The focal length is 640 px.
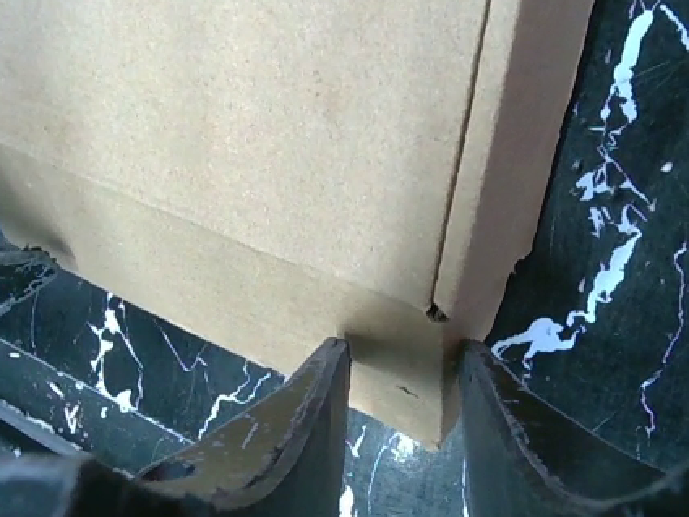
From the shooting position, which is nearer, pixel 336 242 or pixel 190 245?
pixel 336 242

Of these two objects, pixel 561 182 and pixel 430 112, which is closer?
pixel 430 112

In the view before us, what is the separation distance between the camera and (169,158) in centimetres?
16.1

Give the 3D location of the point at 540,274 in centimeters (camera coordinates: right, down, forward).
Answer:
(5.1, 0.4, 16.2)

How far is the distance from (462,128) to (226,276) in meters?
0.08

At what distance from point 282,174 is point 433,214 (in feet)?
0.12

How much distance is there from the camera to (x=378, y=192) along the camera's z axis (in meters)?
0.13

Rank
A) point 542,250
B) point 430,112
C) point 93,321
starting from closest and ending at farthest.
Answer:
1. point 430,112
2. point 542,250
3. point 93,321

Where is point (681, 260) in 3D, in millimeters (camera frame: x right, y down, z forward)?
(81, 0, 144)

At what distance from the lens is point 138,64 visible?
158mm

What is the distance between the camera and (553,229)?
0.16 metres

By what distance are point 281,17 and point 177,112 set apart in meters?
0.04

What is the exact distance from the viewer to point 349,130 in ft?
0.42

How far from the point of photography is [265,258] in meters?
0.15

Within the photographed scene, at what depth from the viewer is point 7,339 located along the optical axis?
0.924ft

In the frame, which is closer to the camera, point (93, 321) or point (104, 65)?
point (104, 65)

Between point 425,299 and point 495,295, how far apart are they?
30 millimetres

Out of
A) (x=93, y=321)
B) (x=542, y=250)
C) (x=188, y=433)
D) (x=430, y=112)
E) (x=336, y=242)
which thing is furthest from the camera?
(x=93, y=321)

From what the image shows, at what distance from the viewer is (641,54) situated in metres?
0.15

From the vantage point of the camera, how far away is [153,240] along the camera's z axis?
17.7 cm

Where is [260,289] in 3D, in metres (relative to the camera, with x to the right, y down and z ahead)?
(-0.020, 0.008, 0.159)

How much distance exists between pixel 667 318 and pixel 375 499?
102 mm

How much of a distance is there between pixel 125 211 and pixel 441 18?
10.4 centimetres
